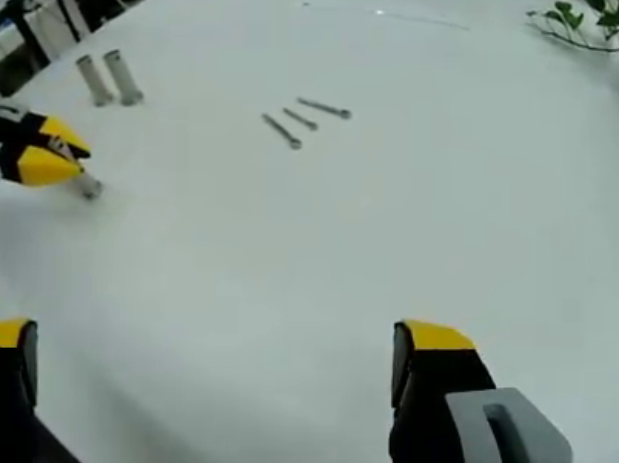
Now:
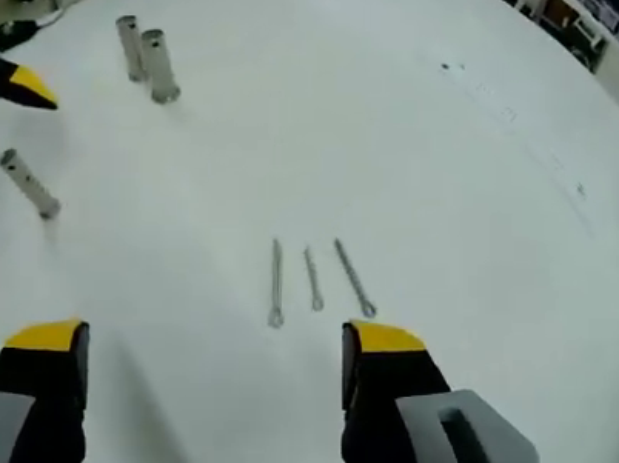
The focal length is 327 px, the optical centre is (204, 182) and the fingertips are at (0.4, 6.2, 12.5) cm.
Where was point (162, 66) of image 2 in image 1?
[125, 75]
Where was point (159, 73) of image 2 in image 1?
[124, 81]
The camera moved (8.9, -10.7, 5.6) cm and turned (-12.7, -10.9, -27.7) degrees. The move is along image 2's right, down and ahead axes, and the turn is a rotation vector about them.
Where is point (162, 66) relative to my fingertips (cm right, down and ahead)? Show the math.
Same point in image 1: (125, 75)
Lens distortion: small
Without the rotation = (125, 75) rotated by (12.7, 10.9, 27.7) degrees = (264, -21)
Disparity in x = 264 - 162 = 102 px
Pixels from centre = 264 - 204 = 60 px
Depth = (focal length × move right - pixels from centre × move ahead) / disparity = (327 × 8.9 - 60 × 5.6) / 102 = (2910.3 - 336) / 102 = 2574.3 / 102 = 25.2 cm
Right of the camera ≈ -3.4 cm
Down from the camera ≈ -9.4 cm
From the fingertips = (right, down, depth) - fingertips = (-3.4, -9.4, 25.2) - (0.4, 6.2, 12.5) = (-3.8, -15.6, 12.7) cm
Between the fingers? no
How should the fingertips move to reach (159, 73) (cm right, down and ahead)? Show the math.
Same point in image 1: (124, 81)
Lens distortion: small
Without the rotation = (124, 81) rotated by (12.7, 10.9, 27.7) degrees = (260, -15)
Disparity in x = 260 - 159 = 101 px
Pixels from centre = 260 - 204 = 56 px
Depth = (focal length × move right - pixels from centre × move ahead) / disparity = (327 × 8.9 - 56 × 5.6) / 101 = (2910.3 - 313.6) / 101 = 2596.7 / 101 = 25.7 cm
Right of the camera ≈ -3.7 cm
Down from the camera ≈ -9.0 cm
From the fingertips = (right, down, depth) - fingertips = (-3.7, -9.0, 25.7) - (0.4, 6.2, 12.5) = (-4.1, -15.2, 13.2) cm
Between the fingers? no
